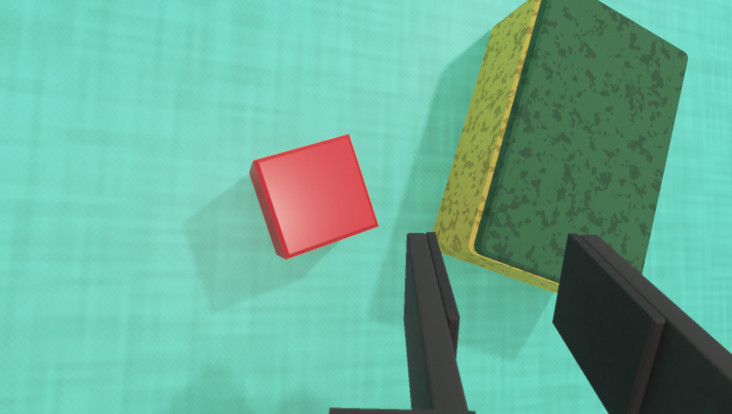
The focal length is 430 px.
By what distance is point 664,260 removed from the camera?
0.20 metres

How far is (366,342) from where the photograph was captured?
6.11 inches

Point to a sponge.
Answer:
(561, 141)

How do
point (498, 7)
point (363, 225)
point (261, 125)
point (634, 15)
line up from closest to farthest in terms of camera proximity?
point (363, 225) → point (261, 125) → point (498, 7) → point (634, 15)

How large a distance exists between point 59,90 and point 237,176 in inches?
2.25

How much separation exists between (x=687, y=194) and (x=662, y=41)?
88mm

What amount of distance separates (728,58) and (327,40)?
20.8 cm

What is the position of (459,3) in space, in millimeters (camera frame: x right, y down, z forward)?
(38, -82, 174)

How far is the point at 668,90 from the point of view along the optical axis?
0.506 feet

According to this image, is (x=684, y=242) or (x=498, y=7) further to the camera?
(x=684, y=242)

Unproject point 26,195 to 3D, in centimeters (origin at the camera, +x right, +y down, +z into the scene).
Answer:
(-9.9, -0.3, 12.7)

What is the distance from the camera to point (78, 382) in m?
0.13

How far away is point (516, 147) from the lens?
0.13 metres

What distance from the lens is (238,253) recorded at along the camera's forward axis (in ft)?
0.47

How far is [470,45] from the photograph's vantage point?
175 millimetres

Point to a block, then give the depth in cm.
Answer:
(312,196), 12.3 cm

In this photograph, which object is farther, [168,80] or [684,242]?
[684,242]

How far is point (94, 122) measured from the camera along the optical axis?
0.13 metres

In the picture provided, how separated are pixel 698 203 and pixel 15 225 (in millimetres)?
274
